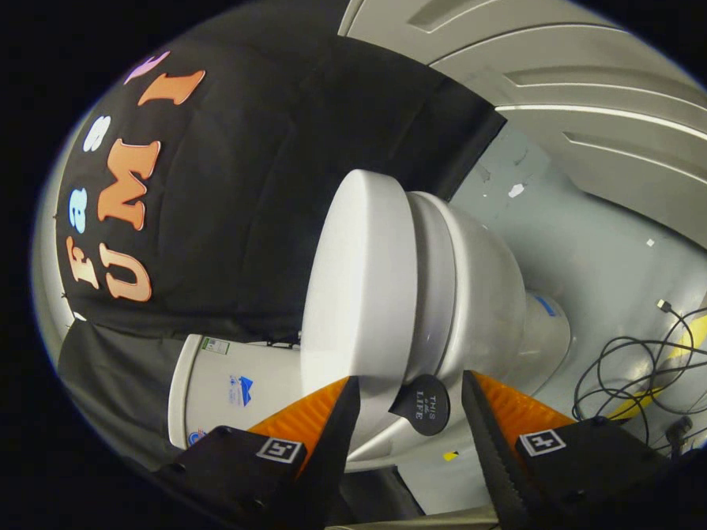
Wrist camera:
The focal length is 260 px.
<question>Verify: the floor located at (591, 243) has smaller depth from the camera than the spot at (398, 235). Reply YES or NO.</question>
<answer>NO</answer>
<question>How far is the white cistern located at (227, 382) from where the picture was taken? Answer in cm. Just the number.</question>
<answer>45.7</answer>
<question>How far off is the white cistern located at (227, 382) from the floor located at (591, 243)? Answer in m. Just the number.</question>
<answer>0.874</answer>
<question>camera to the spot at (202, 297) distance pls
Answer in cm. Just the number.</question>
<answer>114.1</answer>
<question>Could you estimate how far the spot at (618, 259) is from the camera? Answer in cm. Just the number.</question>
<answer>31.8</answer>
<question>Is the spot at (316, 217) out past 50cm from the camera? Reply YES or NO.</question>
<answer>YES</answer>
